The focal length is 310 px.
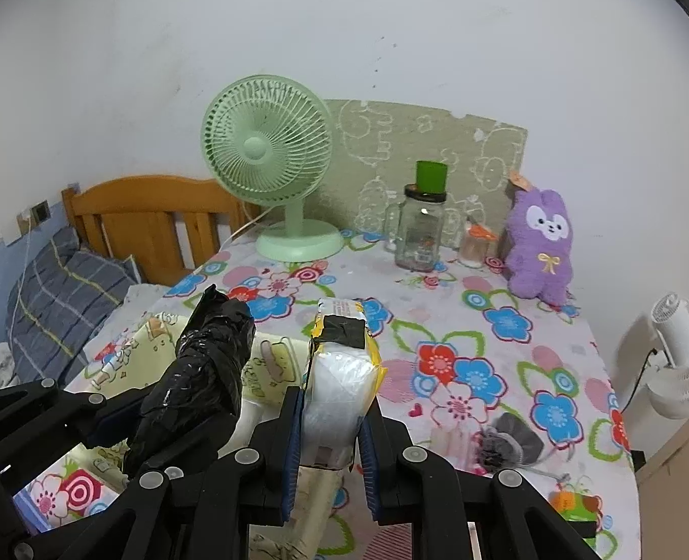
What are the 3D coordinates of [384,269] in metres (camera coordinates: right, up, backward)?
(0.069, 0.019, -0.538)

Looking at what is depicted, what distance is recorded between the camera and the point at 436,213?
481mm

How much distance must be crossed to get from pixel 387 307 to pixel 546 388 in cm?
24.6

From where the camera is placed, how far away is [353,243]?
0.626m

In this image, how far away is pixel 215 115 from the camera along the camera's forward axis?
404mm

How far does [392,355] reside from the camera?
1.177 ft

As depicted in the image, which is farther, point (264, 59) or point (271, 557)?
point (264, 59)

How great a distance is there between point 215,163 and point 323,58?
31.2 cm

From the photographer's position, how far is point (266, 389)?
0.846ft

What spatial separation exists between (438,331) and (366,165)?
37.8 centimetres

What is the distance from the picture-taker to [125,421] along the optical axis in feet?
0.308

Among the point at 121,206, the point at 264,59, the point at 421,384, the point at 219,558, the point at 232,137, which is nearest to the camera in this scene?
the point at 219,558

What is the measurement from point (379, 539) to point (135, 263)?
3.427 feet

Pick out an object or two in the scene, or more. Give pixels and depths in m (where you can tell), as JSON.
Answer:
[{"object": "grey pouch", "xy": [508, 446], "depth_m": 0.212}, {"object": "orange-green toy", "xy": [577, 507]}, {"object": "flowered tablecloth", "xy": [483, 365], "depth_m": 0.346}, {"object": "cartoon-print tissue pack", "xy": [341, 375], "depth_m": 0.092}]

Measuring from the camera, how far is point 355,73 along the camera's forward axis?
518 mm

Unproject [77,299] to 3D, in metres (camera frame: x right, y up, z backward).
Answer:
(-0.793, -0.029, -0.682)

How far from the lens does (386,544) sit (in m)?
0.174

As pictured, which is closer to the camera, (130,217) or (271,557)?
(271,557)
